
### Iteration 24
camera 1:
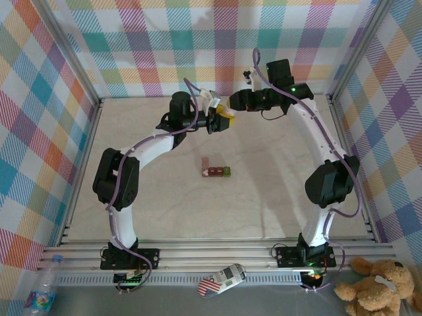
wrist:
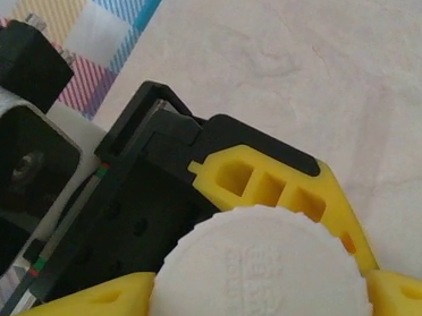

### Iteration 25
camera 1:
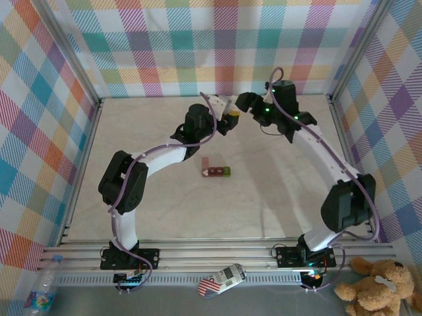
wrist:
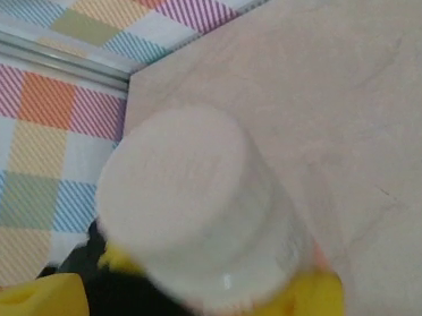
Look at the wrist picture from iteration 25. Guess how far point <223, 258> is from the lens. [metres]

~0.102 m.

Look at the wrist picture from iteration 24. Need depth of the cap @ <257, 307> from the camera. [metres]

~0.079 m.

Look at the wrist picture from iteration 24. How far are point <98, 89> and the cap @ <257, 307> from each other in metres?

~0.756 m.

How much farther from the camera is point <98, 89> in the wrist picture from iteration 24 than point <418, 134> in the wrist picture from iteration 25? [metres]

0.437 m.

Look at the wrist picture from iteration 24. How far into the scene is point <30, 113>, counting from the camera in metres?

~0.097 m.

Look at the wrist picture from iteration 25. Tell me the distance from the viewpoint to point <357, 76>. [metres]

~0.416 m.

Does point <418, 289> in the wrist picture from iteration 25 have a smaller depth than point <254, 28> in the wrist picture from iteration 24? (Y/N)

Y.

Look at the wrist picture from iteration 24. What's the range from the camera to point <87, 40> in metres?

~0.740 m.

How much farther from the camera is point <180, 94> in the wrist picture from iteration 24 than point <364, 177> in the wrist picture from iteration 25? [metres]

0.214 m.

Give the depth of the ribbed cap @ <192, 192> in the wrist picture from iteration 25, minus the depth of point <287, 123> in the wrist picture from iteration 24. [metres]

-0.375 m.

